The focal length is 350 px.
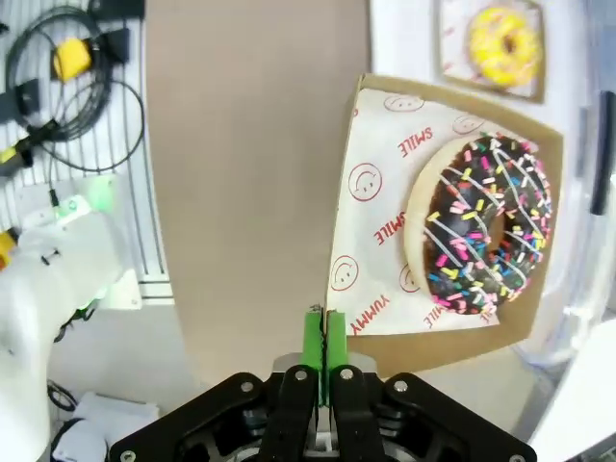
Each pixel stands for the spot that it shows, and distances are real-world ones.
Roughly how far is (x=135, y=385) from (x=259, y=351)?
1517 mm

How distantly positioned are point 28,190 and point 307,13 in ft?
1.777

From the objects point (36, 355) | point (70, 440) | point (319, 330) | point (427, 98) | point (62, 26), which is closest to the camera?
point (319, 330)

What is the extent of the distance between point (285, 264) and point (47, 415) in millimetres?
337

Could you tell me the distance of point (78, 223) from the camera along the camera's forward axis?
0.442m

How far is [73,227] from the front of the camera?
1.409ft

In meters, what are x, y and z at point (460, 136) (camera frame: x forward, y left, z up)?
(0.158, -0.076, 0.052)

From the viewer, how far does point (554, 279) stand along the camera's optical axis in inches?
17.03

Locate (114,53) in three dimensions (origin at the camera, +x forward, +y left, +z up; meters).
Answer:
(0.413, 0.293, 0.280)

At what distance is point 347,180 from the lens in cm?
15.8

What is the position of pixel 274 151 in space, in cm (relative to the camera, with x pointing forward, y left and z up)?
(36.3, 3.6, 9.4)

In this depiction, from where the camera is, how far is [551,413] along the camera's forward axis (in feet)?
2.013

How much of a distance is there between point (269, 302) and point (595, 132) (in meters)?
0.511

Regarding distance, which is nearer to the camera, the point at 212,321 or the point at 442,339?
the point at 442,339

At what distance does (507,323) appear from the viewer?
19.0cm

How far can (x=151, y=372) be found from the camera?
1.531 meters

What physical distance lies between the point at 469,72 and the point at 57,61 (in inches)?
22.82

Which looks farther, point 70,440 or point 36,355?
point 70,440

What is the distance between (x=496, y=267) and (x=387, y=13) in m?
0.282

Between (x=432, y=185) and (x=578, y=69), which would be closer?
(x=432, y=185)

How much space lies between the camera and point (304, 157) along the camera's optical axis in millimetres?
367

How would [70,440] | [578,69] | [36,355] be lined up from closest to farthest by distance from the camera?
[36,355]
[578,69]
[70,440]

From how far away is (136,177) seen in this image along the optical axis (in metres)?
0.502
